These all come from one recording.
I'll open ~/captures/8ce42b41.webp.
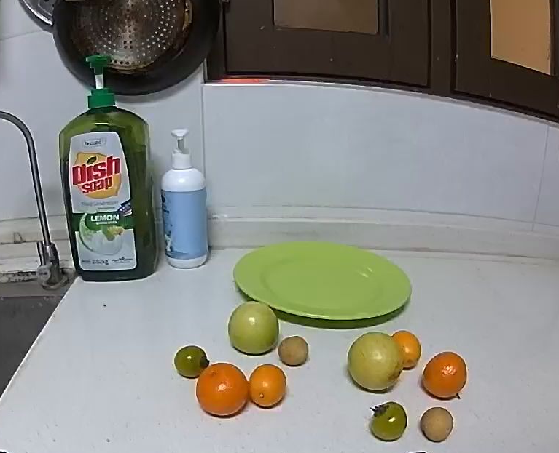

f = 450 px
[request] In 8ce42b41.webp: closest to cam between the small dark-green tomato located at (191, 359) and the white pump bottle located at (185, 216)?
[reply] the small dark-green tomato
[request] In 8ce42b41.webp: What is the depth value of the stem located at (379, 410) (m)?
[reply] 0.313 meters
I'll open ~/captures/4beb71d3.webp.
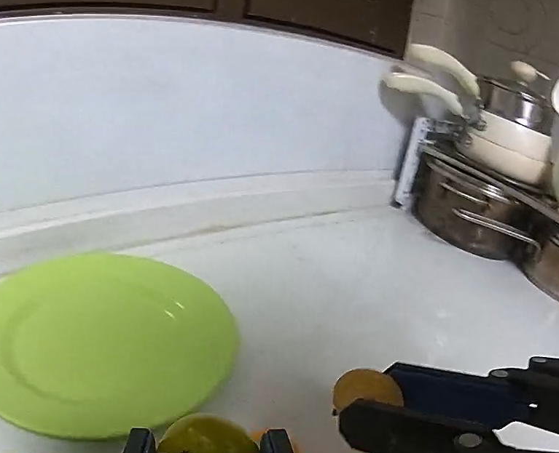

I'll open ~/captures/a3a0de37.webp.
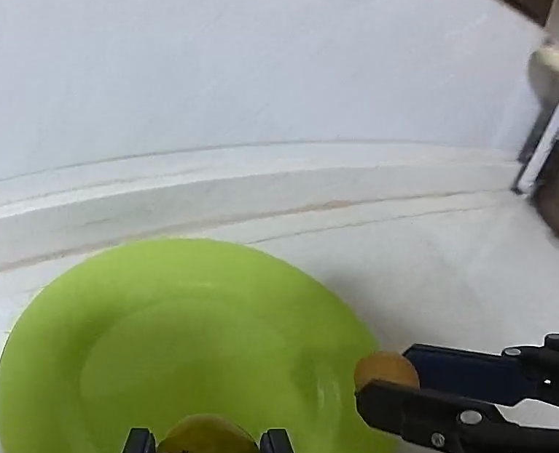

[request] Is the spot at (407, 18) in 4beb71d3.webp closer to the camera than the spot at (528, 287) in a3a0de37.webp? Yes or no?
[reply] no
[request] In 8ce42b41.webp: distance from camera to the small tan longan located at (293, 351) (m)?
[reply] 0.393 meters
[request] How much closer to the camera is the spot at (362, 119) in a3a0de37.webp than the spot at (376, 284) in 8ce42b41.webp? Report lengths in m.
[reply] 0.156 meters
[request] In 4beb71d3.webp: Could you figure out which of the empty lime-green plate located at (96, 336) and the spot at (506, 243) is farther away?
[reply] the spot at (506, 243)
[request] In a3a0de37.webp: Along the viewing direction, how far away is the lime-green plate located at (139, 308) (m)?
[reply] 0.263 meters
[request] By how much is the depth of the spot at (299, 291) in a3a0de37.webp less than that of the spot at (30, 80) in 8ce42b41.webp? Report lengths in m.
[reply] 0.279 meters
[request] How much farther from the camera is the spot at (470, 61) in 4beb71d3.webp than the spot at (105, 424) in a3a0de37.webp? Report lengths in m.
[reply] 0.544 meters
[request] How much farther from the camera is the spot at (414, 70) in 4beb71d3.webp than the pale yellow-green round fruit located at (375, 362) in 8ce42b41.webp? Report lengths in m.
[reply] 0.335 meters
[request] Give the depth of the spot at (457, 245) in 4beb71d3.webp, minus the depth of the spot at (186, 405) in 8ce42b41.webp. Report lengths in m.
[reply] 0.343 meters
